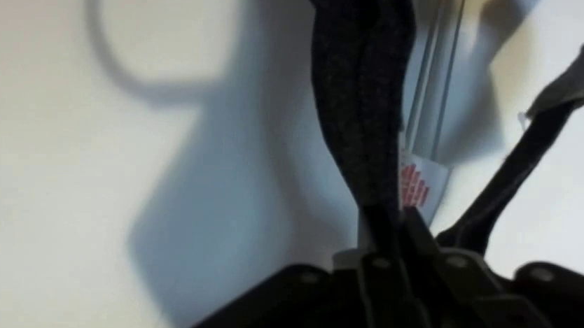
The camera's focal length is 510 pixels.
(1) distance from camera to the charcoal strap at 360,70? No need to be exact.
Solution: Roughly 149 mm
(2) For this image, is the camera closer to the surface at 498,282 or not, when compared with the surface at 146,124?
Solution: Yes
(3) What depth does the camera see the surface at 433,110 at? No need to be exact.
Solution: Roughly 281 mm
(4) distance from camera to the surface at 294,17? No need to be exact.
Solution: Roughly 291 mm
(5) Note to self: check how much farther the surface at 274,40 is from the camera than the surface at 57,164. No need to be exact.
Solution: Roughly 40 mm
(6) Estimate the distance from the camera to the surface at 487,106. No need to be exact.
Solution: Roughly 290 mm
